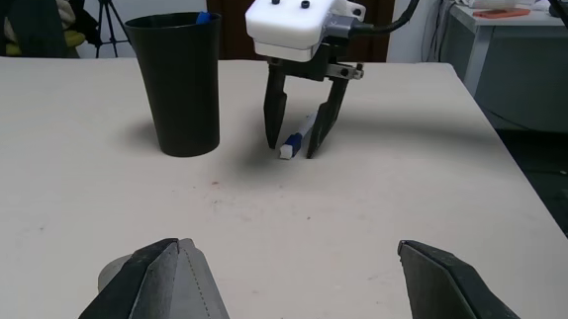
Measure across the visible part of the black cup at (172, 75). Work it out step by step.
True size: about 13.3 cm
Opposite edges: (172, 14), (172, 155)
Apparent size = 155 - 14 = 141 px
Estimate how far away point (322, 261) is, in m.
0.240
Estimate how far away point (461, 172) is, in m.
0.320
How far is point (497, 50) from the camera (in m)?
1.755
